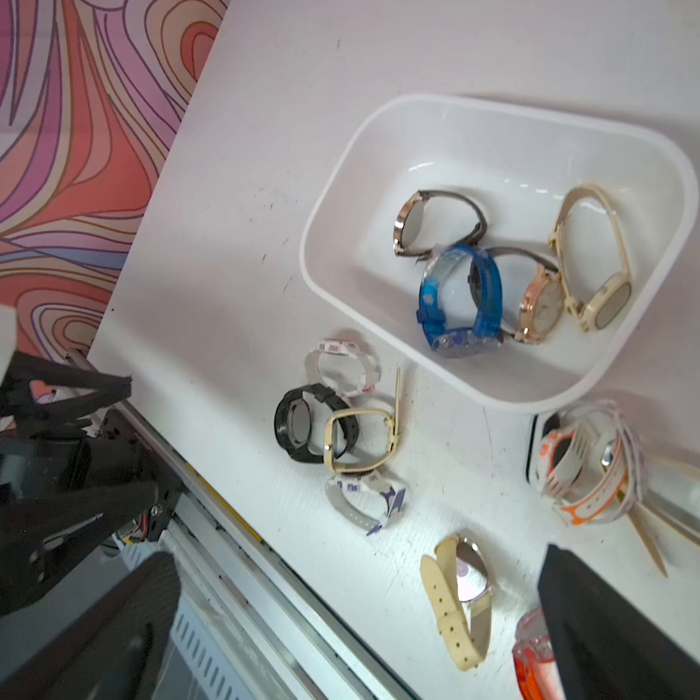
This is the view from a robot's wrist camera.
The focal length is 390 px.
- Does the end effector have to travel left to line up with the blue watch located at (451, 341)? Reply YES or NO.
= NO.
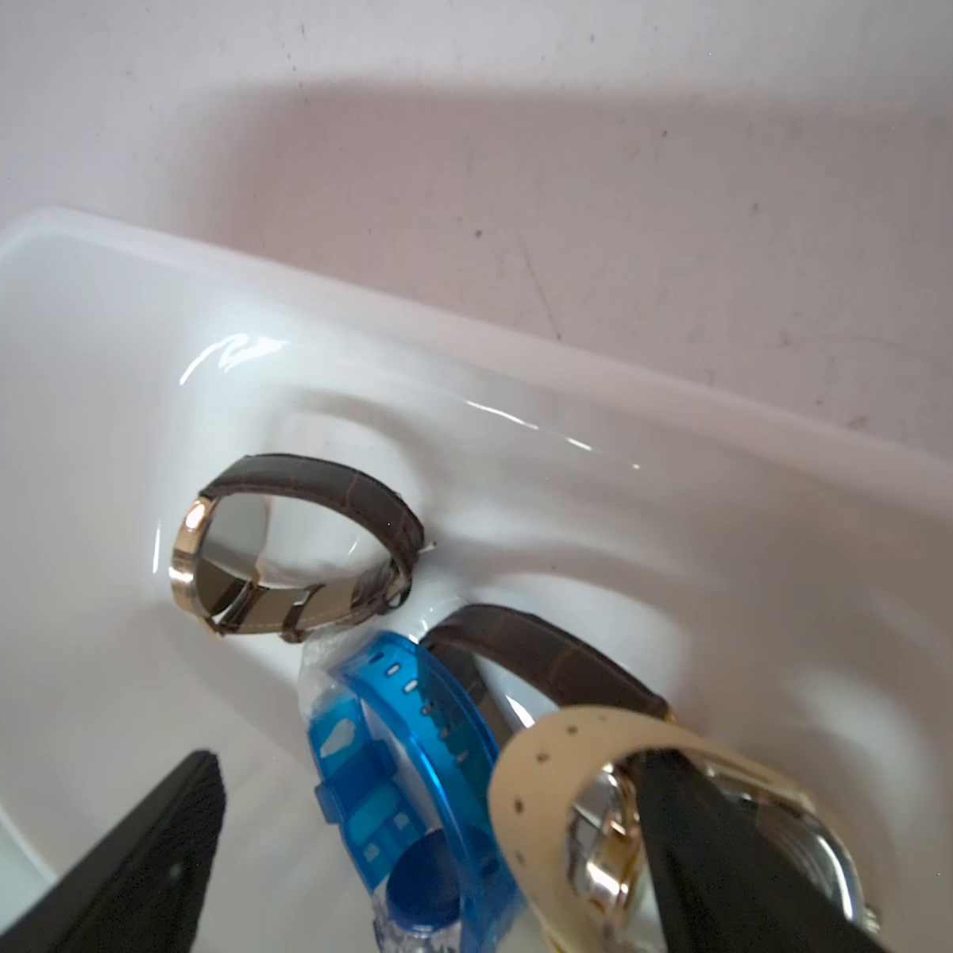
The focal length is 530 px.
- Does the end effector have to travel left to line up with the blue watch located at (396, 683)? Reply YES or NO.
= YES.
